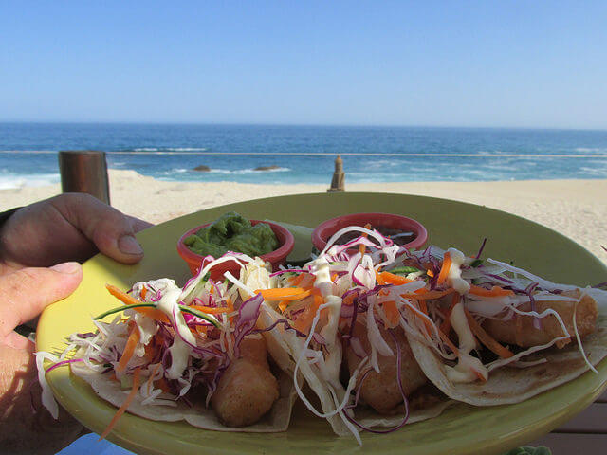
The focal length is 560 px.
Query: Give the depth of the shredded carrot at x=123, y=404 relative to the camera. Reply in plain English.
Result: It's about 25.0 cm away.
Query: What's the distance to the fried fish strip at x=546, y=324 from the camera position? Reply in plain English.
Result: Looks like 27.7 cm.
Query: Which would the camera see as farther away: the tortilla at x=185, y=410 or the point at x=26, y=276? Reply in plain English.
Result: I think the point at x=26, y=276.
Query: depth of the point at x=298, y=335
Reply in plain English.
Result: It's 27.9 cm away.
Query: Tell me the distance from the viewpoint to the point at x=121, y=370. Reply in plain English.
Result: I'd estimate 27.5 cm.
